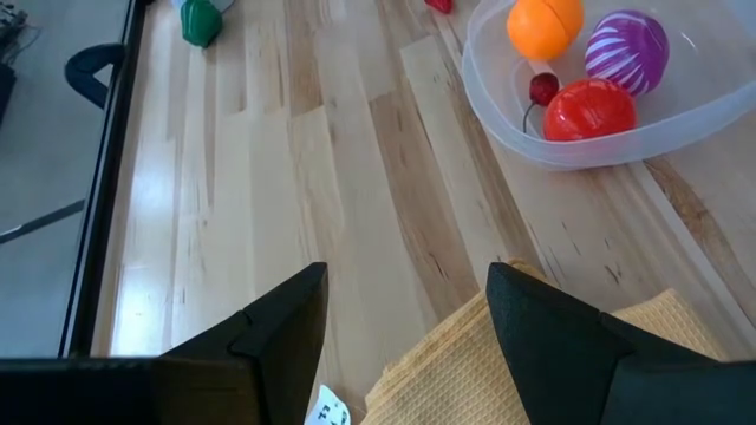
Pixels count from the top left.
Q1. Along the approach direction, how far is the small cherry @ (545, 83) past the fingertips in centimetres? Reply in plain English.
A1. Something like 21.1 cm.

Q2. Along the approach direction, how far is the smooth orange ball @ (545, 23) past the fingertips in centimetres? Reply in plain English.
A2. Something like 21.4 cm.

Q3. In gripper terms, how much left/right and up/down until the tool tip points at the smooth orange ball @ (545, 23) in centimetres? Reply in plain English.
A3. Move the gripper 10.9 cm to the right and 9.4 cm up.

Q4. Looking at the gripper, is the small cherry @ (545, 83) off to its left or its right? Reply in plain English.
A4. Pretty sure it's right.

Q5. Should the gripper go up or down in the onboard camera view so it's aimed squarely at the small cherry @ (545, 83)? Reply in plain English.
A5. Needs to go up.

